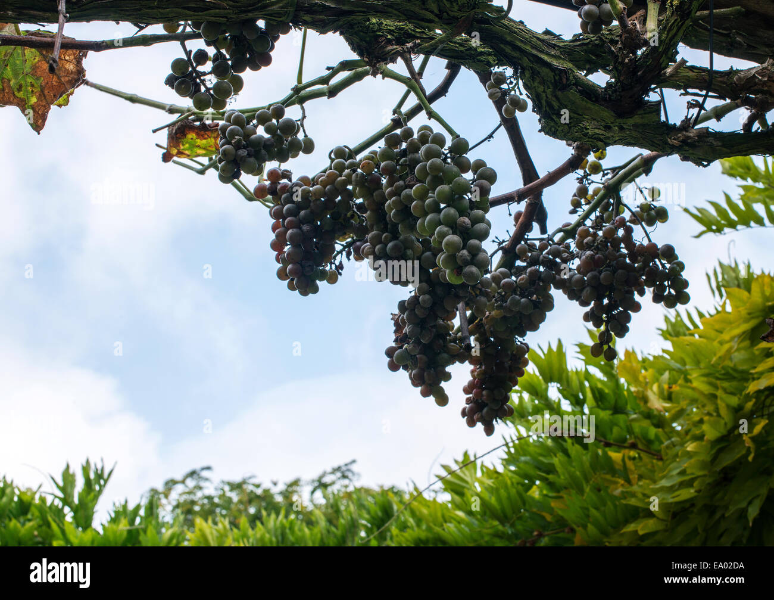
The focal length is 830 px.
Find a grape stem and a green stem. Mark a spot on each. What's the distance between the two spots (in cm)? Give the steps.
Grape stem: at (412, 110), depth ≈ 69.4 cm
Green stem: at (609, 191), depth ≈ 69.8 cm
Offset across the image ≈ 17.8 cm
Depth offset = 69.8 - 69.4 = 0.4 cm
Distance = sqrt(offset across the image^2 + depth offset^2) = sqrt(17.8^2 + 0.4^2) = 17.8 cm
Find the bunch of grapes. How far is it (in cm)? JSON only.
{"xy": [506, 331], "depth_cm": 68.5}
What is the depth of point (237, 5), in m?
0.506
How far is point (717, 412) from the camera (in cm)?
85.2
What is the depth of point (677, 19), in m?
0.547
